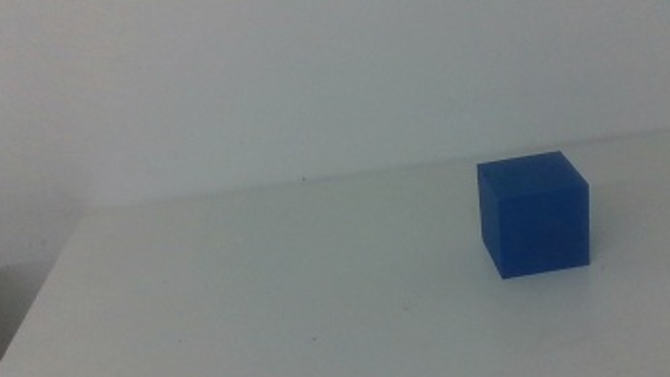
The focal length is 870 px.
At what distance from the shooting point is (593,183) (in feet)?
1.913

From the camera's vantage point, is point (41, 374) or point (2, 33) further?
point (2, 33)

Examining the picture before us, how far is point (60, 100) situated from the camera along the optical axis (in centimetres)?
64.0

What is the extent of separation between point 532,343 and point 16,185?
42.0 cm

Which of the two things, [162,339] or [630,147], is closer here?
[162,339]

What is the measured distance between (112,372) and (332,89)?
0.263 metres

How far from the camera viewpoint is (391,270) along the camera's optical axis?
0.522m

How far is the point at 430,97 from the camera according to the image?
0.635m

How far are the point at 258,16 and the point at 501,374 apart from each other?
12.55 inches

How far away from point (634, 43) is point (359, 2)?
7.79 inches

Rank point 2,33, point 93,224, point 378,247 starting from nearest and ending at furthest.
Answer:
1. point 378,247
2. point 2,33
3. point 93,224

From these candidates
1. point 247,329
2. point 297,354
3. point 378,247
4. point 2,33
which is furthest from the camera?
point 2,33

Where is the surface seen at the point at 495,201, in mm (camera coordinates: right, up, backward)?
(87, -7, -469)

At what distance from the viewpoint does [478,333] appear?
445 millimetres

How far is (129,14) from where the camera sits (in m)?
0.614

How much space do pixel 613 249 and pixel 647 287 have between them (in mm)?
48

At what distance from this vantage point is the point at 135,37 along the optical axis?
62.0 cm

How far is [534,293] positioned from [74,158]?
0.364 meters

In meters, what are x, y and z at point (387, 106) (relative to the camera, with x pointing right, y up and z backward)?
(0.039, 0.060, -0.639)

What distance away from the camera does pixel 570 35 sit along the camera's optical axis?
61.6 centimetres

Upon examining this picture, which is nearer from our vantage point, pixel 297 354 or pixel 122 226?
pixel 297 354

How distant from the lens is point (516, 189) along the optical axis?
469 millimetres

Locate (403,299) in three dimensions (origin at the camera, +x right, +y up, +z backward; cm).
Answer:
(3.9, -6.3, -49.0)
